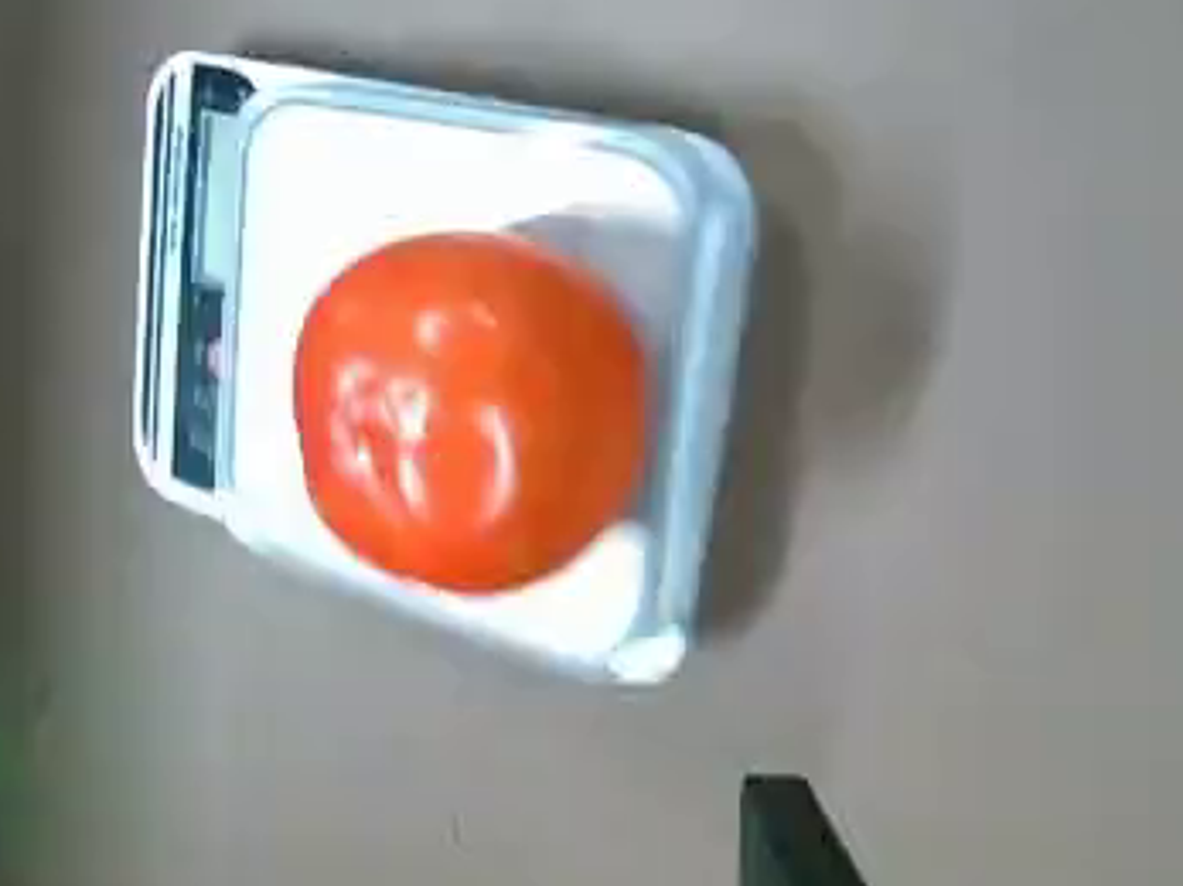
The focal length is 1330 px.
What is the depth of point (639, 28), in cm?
34.7
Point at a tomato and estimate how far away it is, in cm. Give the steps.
Location: (475, 383)
Edge pixels: (472, 236), (472, 591)
Size in the image = 591 - 236 = 355 px
Actual size ≈ 7.9 cm
Distance = focal length × actual size / size in the image = 1330 × 7.9 / 355 = 29.6 cm
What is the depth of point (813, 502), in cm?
34.3
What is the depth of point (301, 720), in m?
0.457
